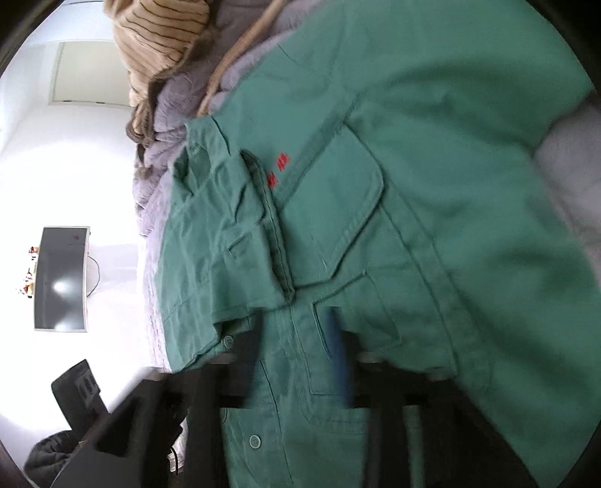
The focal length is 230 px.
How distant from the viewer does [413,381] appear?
0.060 m

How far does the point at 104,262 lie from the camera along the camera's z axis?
1.180m

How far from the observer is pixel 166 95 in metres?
0.264

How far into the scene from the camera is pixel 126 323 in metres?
1.145

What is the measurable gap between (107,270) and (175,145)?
4.346ft

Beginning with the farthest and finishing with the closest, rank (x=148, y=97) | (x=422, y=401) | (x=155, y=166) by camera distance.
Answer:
(x=155, y=166) → (x=148, y=97) → (x=422, y=401)

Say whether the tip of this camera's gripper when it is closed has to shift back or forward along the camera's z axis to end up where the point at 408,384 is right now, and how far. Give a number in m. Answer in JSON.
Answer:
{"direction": "back", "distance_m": 0.070}

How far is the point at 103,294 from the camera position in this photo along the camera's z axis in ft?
3.613

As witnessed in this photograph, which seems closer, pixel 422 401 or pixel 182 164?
pixel 422 401

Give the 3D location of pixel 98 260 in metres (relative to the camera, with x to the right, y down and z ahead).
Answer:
(-1.332, 0.047, 1.150)

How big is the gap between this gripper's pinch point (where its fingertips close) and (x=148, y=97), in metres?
0.452

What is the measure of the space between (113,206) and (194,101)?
1.606 meters

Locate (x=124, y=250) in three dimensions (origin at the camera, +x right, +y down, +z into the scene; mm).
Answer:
(-1211, -20, 1318)

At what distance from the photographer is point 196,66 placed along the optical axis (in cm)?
22.6

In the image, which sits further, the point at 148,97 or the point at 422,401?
the point at 148,97

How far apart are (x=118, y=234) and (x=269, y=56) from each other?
1.707m

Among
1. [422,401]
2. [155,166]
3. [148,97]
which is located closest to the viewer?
[422,401]

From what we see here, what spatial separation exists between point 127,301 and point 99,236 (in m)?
0.521

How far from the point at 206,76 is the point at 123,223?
1.604 metres

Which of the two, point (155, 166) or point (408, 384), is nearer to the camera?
point (408, 384)

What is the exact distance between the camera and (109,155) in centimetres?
138.4

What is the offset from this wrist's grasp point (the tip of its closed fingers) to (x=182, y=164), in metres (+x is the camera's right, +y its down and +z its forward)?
(-0.164, -0.165, 0.161)

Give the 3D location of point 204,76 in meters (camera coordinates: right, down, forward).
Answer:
(-0.134, -0.262, 0.247)

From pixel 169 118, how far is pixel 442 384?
46.8 centimetres

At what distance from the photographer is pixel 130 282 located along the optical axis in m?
1.279

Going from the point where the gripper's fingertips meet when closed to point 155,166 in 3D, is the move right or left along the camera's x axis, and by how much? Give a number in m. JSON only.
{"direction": "left", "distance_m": 0.355}

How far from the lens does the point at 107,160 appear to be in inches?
53.75
